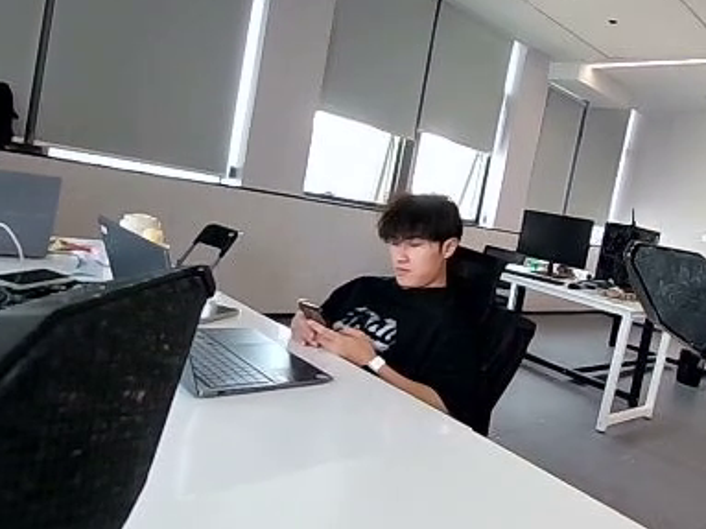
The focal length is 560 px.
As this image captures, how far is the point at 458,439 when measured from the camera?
0.85 meters

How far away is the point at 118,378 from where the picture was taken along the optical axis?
0.263 feet

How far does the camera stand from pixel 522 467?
789mm

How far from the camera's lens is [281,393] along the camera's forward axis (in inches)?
36.78

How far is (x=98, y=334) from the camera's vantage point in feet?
0.25

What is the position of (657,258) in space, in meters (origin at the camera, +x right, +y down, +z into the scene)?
(0.129, -0.002, 0.219)

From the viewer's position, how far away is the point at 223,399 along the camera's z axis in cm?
89.0

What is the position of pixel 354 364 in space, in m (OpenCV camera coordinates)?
(0.007, 0.203, 1.163)

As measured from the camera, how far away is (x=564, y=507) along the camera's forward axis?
0.69 metres

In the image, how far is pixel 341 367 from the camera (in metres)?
1.10

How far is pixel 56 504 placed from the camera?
0.07m

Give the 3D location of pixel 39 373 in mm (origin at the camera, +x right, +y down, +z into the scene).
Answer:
(-33, 11, 67)
